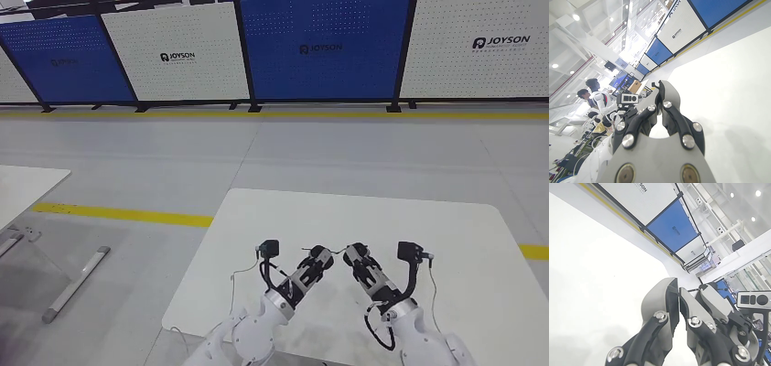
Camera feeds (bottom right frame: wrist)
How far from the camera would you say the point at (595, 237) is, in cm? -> Around 39.2 centimetres
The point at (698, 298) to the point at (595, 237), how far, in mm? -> Around 351 millimetres
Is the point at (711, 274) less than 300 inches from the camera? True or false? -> True
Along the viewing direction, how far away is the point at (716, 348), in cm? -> Around 6.4 centimetres
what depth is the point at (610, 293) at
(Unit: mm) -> Around 323 millimetres
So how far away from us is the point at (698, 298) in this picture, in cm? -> Around 16.4 centimetres
